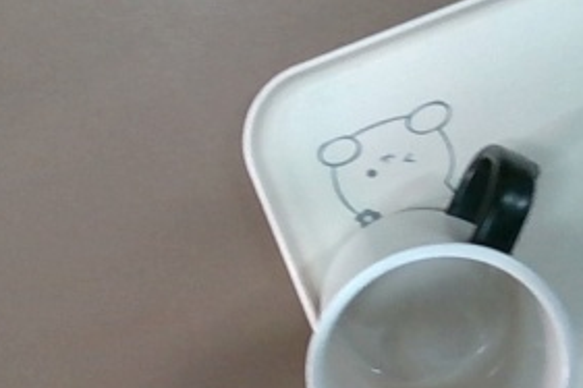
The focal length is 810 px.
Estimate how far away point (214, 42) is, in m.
0.346
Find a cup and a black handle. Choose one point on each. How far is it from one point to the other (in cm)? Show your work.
Cup: at (440, 368), depth: about 37.1 cm
Black handle: at (494, 194), depth: about 28.5 cm
Gap across the image: about 7.4 cm
Depth gap = 37.1 - 28.5 = 8.6 cm
Straight-line distance = sqrt(gap across the image^2 + depth gap^2) = sqrt(7.4^2 + 8.6^2) = 11.3 cm
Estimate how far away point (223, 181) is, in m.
0.361
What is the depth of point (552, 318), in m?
0.278
